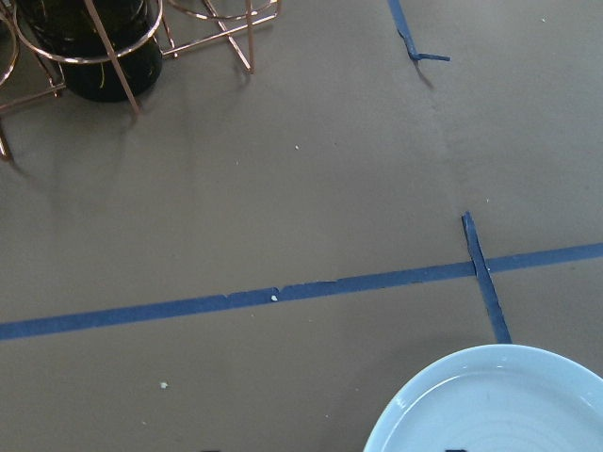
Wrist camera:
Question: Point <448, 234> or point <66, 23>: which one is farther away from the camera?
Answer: point <448, 234>

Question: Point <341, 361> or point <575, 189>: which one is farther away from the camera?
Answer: point <575, 189>

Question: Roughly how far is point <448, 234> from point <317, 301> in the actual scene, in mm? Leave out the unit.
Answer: 103

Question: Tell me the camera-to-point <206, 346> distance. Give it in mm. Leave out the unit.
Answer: 255

